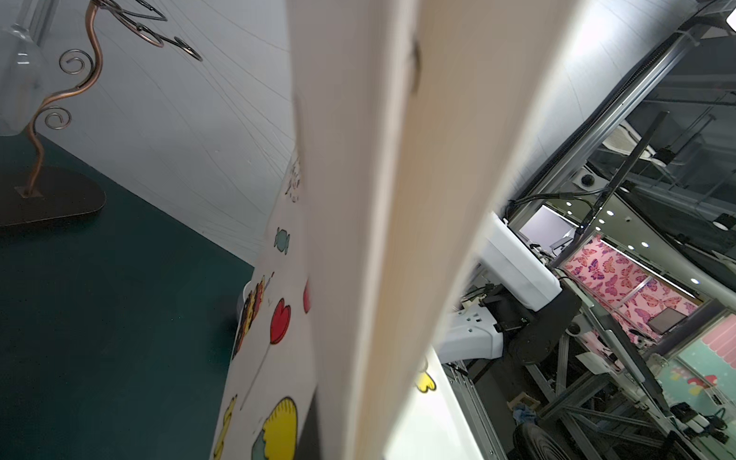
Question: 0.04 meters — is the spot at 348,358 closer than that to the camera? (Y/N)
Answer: N

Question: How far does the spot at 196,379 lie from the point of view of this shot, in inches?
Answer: 17.0 inches

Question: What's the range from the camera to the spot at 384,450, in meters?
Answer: 0.070 meters

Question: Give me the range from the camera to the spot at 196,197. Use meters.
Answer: 0.671 meters

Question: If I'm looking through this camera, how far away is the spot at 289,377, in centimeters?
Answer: 12.2 centimeters

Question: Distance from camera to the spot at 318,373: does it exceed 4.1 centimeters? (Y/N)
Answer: Y

